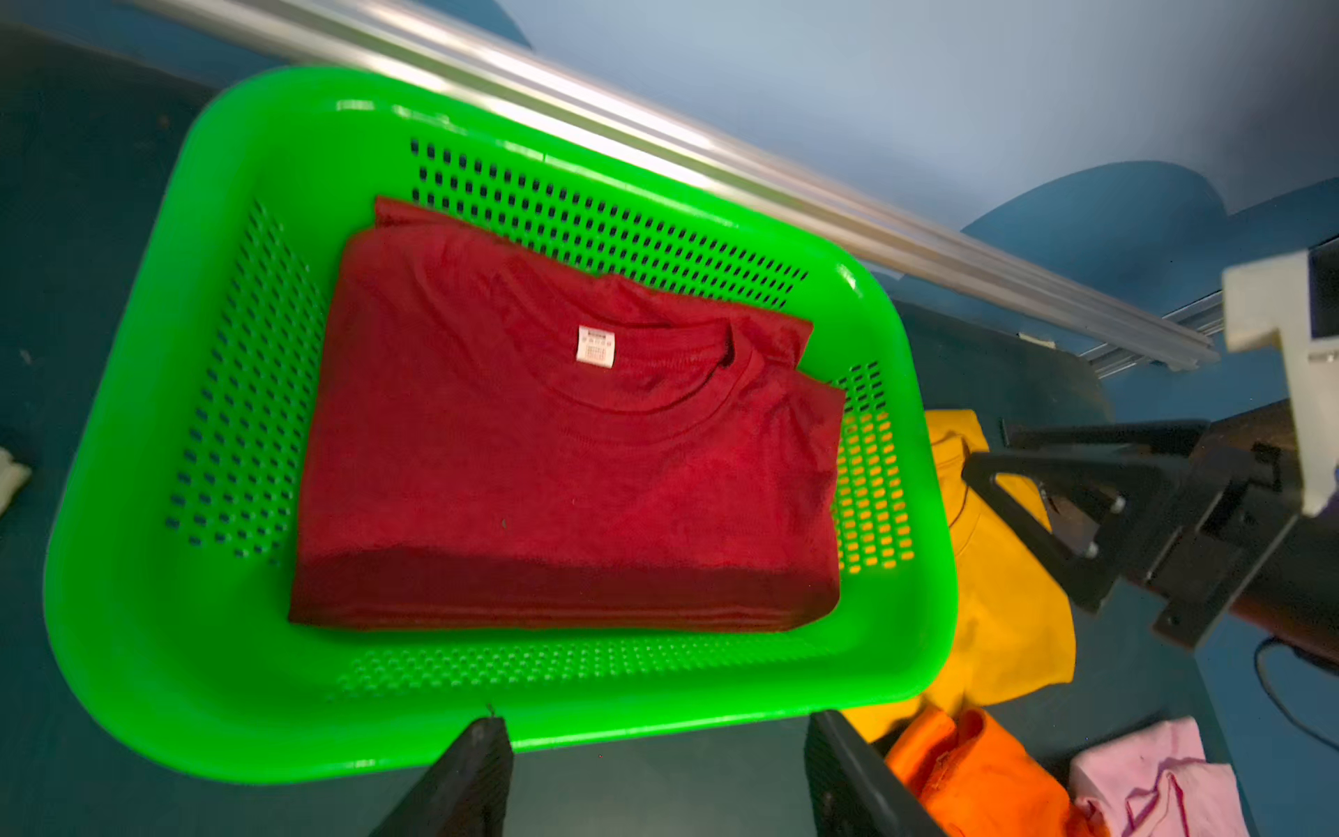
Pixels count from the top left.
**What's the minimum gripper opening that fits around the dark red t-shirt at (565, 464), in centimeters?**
19.0

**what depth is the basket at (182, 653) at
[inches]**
5.5

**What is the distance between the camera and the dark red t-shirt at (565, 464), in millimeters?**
259

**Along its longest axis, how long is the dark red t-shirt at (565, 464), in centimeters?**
29.9

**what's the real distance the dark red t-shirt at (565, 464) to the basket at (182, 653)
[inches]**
6.1

